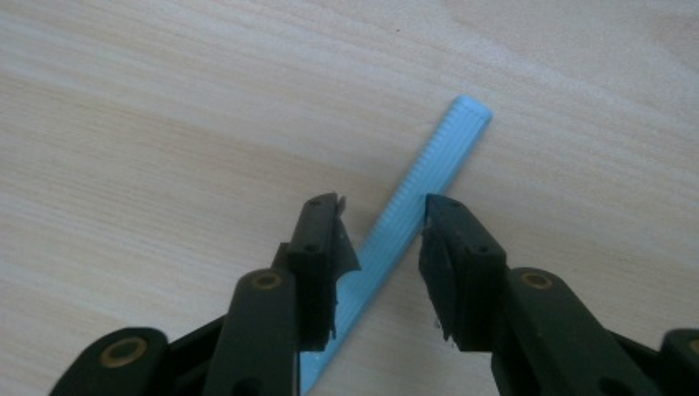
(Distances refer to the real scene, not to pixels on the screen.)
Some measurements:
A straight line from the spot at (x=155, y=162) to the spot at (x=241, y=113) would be 4 centimeters long.
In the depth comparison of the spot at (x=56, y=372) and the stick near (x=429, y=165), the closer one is the stick near (x=429, y=165).
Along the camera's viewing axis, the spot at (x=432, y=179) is 12 centimeters out.
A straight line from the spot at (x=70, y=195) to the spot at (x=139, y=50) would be 7 centimeters long.
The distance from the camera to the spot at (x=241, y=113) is 13 centimeters.
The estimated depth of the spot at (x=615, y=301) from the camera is 12 centimeters.
